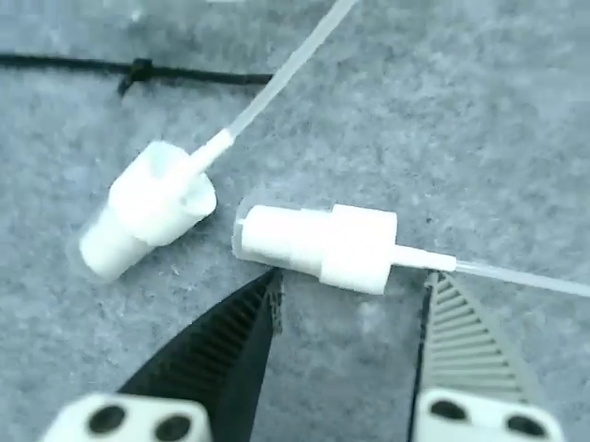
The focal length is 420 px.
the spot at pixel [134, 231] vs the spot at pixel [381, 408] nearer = spot at pixel [134, 231]
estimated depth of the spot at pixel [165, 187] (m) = 0.102
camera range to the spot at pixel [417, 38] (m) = 0.102
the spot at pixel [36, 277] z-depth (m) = 0.135
